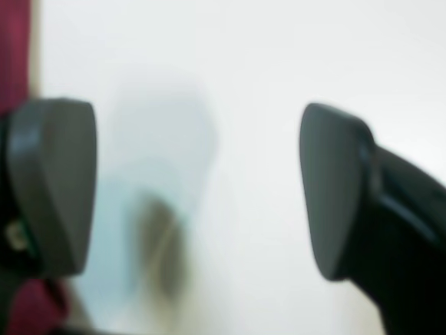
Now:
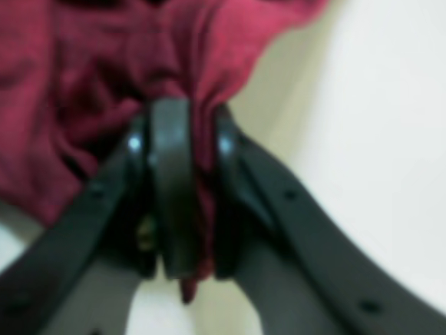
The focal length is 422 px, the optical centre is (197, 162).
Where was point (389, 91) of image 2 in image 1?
out of view
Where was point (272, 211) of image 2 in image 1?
on the gripper
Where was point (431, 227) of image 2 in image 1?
out of view
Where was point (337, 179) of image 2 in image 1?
out of view
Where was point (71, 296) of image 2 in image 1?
on the gripper
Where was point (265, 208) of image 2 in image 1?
on the gripper
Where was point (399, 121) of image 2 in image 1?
out of view
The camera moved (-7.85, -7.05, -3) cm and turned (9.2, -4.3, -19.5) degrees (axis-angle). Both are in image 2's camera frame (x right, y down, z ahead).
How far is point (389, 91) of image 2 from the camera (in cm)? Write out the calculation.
Same point in image 1: out of view, so can't triangulate
Depth ≈ 19.4 cm
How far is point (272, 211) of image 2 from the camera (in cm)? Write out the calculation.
Same point in image 1: it moves with the camera, so can't triangulate
Depth ≈ 8.1 cm
